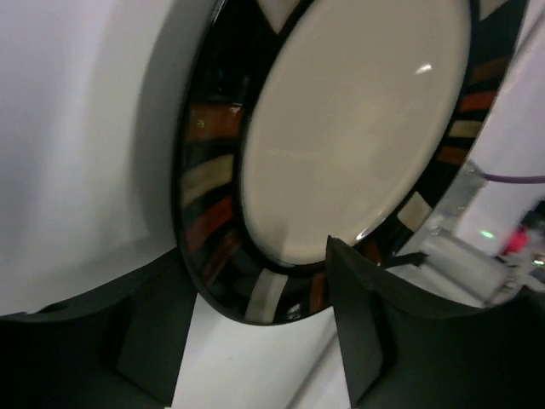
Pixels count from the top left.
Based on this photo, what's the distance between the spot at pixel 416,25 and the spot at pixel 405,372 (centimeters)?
15.3 cm.

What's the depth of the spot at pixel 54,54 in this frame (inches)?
3.2 in.

